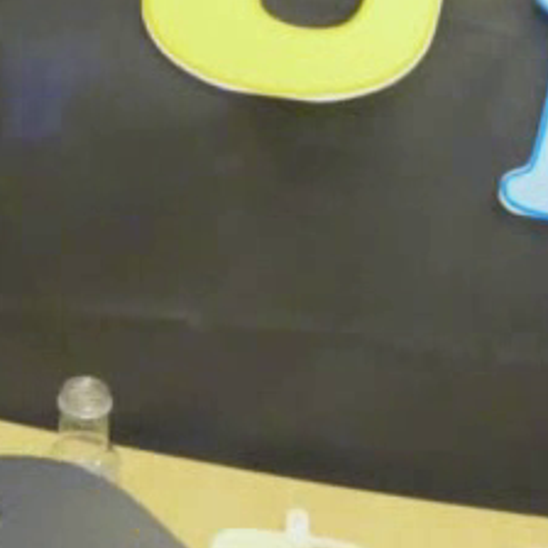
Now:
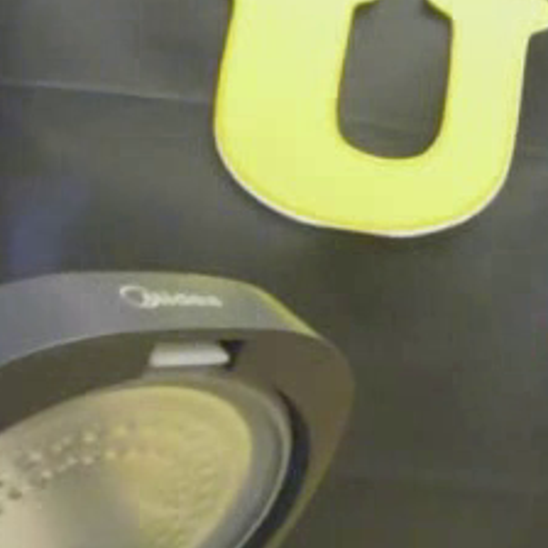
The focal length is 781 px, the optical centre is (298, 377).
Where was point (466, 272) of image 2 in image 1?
[395, 137]
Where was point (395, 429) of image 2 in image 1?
[322, 290]
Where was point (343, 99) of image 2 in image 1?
out of view
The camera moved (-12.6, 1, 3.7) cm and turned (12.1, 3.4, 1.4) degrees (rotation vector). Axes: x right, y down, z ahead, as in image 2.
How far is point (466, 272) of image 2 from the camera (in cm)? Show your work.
In image 1: (395, 137)
Lens distortion: too large to triangulate
Depth ≈ 77.3 cm
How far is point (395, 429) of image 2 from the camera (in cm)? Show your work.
In image 1: (322, 290)
Lens distortion: too large to triangulate
Depth ≈ 81.1 cm
